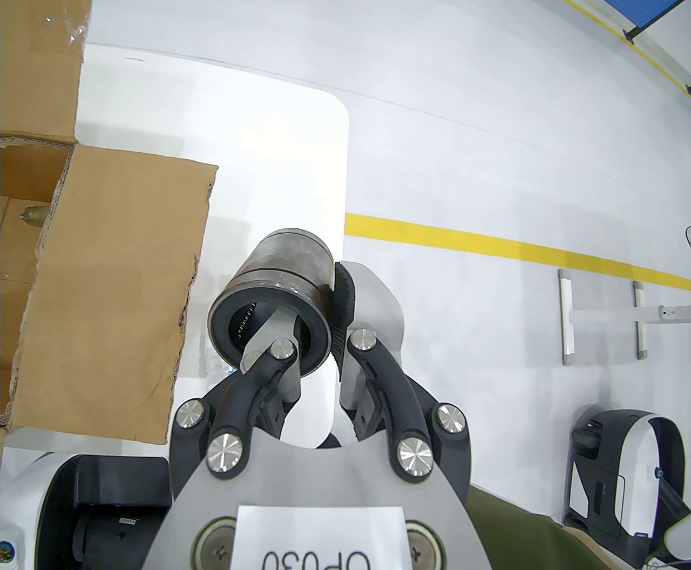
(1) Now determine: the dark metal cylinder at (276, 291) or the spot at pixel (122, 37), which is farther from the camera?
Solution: The spot at pixel (122, 37).
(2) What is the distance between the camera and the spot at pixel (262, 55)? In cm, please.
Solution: ~111 centimeters.
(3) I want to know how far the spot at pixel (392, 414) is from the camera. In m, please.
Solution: ~0.07 meters.
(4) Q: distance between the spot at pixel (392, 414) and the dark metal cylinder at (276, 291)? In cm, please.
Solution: ~6 centimeters.
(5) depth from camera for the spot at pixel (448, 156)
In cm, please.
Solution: ~126 centimeters.
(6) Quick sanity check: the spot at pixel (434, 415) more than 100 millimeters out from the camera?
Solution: No.
